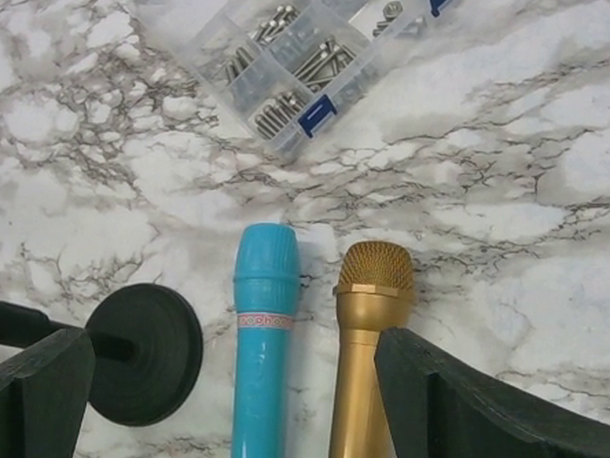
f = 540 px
Q1. Suppose a check flags an error unless the gold microphone at (362,407) sits right of the gripper from the camera's view. Would the check pass?
A1. yes

Q2. Suppose the camera were aimed squarely at the gold microphone at (362,407). Which way, left or right, should it pan to center the blue microphone at (258,394)?
A2. left

